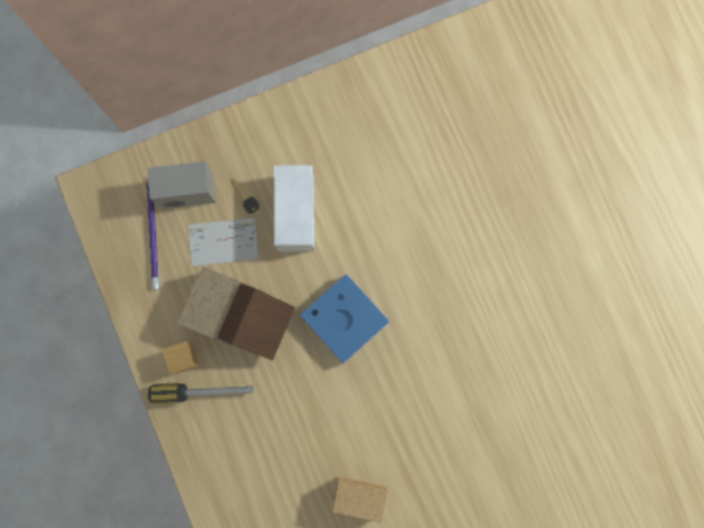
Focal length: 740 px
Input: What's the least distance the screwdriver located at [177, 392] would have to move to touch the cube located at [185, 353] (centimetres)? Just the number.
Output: 1.0
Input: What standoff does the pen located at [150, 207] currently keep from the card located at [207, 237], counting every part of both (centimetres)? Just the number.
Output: 4.2
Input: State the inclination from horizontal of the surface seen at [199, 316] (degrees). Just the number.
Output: 0
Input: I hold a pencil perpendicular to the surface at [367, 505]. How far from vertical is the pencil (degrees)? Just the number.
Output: 0
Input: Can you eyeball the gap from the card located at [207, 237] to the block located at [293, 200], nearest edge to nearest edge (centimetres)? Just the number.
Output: 2.6
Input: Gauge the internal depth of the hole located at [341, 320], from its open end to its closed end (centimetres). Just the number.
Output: 0.6
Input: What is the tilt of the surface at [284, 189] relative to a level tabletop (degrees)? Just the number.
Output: 0
